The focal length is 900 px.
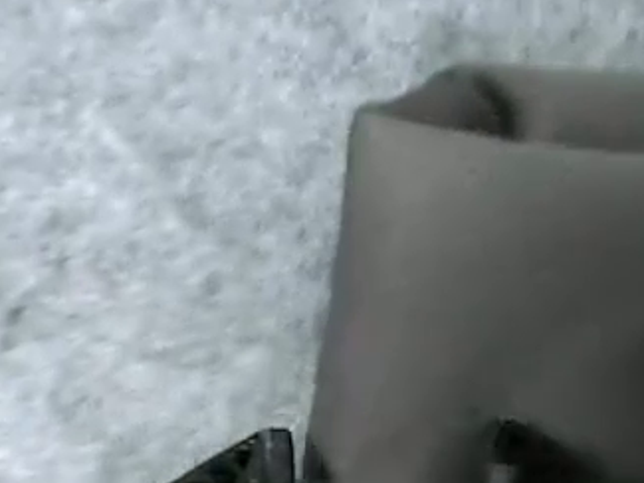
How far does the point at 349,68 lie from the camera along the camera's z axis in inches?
4.85

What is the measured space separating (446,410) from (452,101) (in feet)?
0.14

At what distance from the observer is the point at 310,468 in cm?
12.8

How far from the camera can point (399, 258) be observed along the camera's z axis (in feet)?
0.39

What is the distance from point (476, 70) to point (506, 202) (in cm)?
1.9

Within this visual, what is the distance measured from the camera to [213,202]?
127 millimetres

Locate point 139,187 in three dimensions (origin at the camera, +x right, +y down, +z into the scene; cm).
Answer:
(-2.5, -0.7, 12.6)

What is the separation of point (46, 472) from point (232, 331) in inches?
1.44

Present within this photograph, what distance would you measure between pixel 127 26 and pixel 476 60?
0.05 metres

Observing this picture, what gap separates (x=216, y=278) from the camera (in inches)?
5.11

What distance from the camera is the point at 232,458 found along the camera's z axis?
11.9 cm

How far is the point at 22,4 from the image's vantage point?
0.12 meters

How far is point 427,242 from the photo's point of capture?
0.12 m

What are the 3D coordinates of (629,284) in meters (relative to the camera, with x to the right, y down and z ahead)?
(0.041, 0.006, 0.120)

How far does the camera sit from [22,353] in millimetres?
131

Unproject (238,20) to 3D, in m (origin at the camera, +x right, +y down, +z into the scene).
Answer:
(-0.011, -0.029, 0.121)

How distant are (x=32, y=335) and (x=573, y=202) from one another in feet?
0.26
